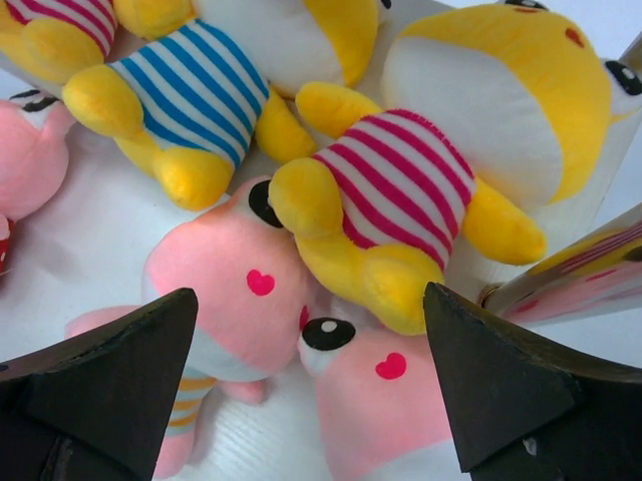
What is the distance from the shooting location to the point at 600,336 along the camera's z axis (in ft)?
0.872

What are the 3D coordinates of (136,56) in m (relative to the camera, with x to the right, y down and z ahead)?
(-0.096, -0.097, 0.203)

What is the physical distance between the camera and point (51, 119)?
304 millimetres

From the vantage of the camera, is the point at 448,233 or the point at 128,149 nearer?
the point at 448,233

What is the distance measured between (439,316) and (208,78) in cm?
16.5

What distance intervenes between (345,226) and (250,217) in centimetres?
6.5

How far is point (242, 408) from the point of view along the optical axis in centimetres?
28.1

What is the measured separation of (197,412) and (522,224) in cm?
22.9

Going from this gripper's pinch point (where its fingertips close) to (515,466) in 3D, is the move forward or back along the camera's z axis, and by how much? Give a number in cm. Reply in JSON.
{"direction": "back", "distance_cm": 6.9}

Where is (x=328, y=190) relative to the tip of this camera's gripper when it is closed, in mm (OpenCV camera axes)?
(8, -42, 21)

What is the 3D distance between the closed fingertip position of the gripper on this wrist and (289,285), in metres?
0.072

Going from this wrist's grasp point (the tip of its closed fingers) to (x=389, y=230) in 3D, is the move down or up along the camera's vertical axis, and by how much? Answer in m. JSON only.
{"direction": "up", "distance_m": 0.025}

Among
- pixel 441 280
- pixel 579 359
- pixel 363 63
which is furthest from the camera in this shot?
pixel 363 63

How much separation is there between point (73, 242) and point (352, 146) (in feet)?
0.921

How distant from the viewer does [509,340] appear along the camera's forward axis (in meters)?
0.089

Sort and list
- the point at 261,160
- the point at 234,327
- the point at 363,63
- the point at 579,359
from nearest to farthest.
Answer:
the point at 579,359, the point at 234,327, the point at 363,63, the point at 261,160

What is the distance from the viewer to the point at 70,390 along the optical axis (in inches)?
2.96

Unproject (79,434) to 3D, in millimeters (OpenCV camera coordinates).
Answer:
(-48, 38, 78)

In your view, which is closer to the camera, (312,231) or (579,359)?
(579,359)

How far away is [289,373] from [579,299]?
0.205m

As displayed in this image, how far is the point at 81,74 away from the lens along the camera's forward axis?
0.612 ft

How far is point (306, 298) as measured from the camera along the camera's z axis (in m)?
0.231

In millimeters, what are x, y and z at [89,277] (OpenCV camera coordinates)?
(-194, 28, 327)

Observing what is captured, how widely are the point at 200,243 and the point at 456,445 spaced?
15.2cm

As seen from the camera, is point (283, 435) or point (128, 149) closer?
point (128, 149)

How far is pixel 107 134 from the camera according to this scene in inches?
7.64

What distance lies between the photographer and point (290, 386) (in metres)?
0.282
